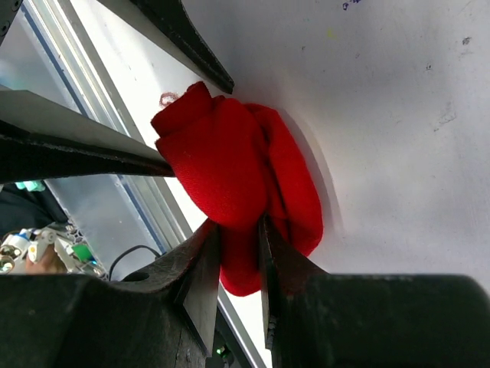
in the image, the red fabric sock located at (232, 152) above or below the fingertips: Above.
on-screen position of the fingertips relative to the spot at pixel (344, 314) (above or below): Above.
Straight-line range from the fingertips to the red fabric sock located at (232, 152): 42mm.
